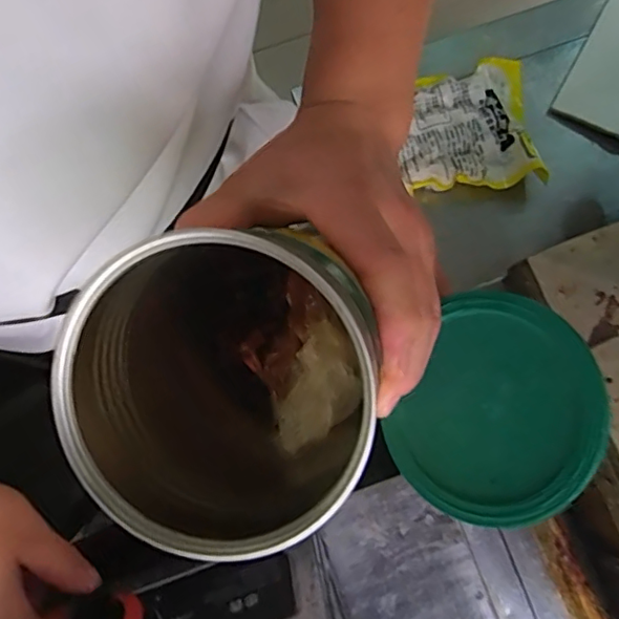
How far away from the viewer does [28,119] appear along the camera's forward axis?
226 millimetres

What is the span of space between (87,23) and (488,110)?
0.425 m

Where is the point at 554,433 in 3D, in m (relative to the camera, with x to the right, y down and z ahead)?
(0.100, 0.051, 0.240)

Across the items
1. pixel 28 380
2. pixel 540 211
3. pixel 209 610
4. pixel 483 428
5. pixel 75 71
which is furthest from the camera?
pixel 28 380

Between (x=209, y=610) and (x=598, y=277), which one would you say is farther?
(x=209, y=610)

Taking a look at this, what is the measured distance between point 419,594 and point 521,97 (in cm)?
46.3

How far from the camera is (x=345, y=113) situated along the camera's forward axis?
28.8cm

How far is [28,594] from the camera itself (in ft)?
1.191

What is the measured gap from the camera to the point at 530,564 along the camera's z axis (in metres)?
0.493

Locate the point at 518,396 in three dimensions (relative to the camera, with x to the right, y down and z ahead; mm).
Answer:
(90, 37, 252)

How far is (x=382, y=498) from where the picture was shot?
0.498 meters

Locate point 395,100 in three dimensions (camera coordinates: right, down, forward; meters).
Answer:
(0.044, -0.107, 0.298)

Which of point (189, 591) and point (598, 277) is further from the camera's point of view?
point (189, 591)

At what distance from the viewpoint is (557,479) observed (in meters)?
0.236

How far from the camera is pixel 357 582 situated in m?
0.485

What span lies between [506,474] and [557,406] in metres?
0.037

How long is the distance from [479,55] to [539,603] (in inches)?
19.60

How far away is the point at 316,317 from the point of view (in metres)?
0.275

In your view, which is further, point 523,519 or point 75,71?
point 523,519

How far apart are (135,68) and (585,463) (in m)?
0.233

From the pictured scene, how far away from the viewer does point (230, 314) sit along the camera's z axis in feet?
1.059

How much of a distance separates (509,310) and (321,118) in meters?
0.130

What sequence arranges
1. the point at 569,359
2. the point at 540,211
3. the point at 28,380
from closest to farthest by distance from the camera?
the point at 569,359, the point at 540,211, the point at 28,380
